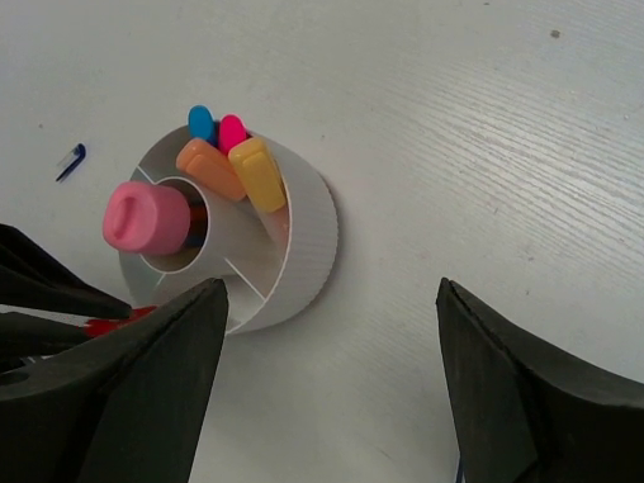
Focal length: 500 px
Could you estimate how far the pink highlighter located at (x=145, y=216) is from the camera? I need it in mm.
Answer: I'd say 284 mm.
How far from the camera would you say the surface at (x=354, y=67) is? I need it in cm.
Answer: Around 39.9 cm.
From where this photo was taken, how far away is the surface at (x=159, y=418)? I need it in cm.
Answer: About 10.1 cm from the camera.
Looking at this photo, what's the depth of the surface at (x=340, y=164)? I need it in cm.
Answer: It's about 40.0 cm away.
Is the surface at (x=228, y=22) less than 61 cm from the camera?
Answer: Yes
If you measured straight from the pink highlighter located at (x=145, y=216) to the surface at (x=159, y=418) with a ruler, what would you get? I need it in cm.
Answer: ~20.1 cm
